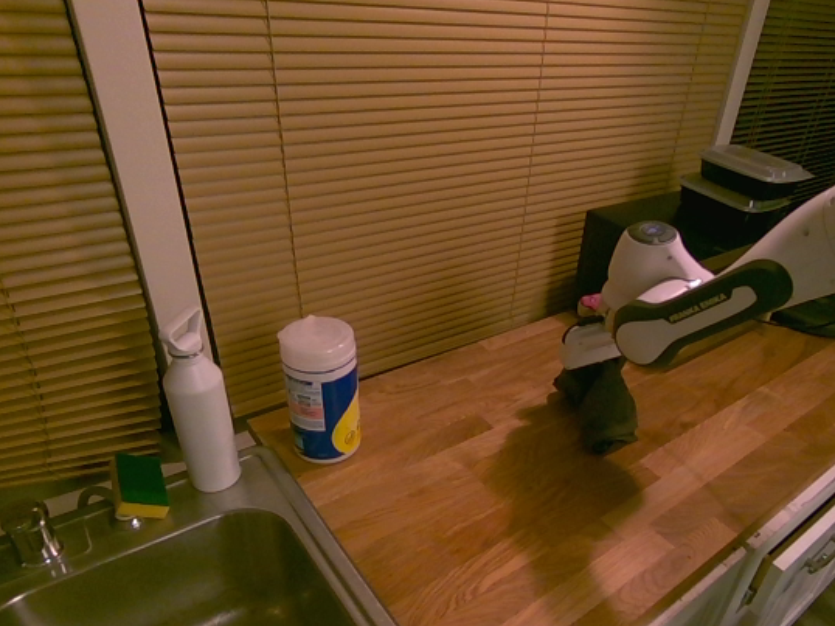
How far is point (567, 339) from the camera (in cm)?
97.1
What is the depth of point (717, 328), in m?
0.730
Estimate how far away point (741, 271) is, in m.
0.686
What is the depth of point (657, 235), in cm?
84.8
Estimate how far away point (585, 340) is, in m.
0.967
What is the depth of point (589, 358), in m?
1.007
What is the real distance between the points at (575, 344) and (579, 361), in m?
0.046
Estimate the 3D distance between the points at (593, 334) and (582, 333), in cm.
1.7
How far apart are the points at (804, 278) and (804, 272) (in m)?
0.007
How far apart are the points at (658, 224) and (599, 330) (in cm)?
18.8
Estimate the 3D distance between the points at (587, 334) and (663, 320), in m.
0.205
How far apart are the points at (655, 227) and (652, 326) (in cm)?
16.4
